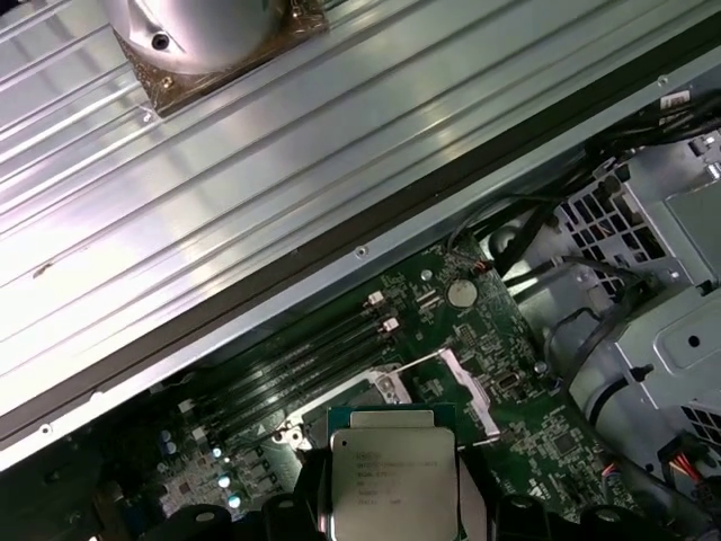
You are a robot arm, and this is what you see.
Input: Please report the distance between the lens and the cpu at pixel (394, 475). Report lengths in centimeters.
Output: It's about 15.0 centimeters away.
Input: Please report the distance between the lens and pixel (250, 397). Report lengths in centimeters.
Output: It's about 31.2 centimeters away.
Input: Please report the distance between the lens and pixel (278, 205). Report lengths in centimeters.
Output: It's about 36.1 centimeters away.
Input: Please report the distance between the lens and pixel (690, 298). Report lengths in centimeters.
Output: It's about 23.0 centimeters away.
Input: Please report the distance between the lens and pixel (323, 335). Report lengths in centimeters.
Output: It's about 31.4 centimeters away.
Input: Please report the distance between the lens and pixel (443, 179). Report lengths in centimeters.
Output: It's about 17.3 centimeters away.
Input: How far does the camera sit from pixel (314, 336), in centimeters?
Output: Roughly 31.4 centimeters.
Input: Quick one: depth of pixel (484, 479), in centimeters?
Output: It's roughly 12.9 centimeters from the lens.
